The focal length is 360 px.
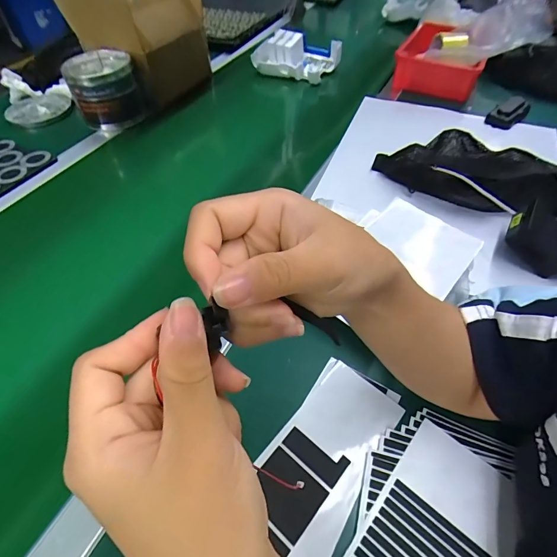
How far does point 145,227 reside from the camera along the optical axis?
3.013ft

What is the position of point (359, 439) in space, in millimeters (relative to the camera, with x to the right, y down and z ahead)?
(79, 156, 346)

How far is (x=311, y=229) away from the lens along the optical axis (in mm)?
163

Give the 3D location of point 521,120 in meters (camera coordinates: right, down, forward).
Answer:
(0.499, -0.325, 0.733)

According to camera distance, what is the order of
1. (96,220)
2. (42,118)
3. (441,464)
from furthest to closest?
(96,220) > (42,118) > (441,464)

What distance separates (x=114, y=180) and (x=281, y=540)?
77.9cm

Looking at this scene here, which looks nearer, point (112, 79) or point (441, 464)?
point (441, 464)

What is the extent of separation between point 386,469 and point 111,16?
2.727ft

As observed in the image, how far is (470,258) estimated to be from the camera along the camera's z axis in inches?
17.20

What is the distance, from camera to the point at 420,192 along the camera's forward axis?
55.9 centimetres

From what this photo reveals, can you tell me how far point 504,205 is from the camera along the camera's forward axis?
19.32 inches

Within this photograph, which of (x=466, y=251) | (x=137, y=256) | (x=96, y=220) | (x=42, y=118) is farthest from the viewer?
(x=137, y=256)

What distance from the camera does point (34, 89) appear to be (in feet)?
2.595

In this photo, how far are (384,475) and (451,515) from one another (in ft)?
0.194

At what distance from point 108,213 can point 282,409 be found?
2.362 ft

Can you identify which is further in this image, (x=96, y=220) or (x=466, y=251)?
(x=96, y=220)

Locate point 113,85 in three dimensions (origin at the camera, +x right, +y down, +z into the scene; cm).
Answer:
(-29.7, -34.7, 64.2)

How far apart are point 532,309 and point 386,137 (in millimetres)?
690

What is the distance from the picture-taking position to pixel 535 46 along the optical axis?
2.605 feet

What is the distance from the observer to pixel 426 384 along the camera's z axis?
300 millimetres

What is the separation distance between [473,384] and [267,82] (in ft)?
2.674

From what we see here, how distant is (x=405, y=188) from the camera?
571mm

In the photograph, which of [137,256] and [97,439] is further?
[137,256]
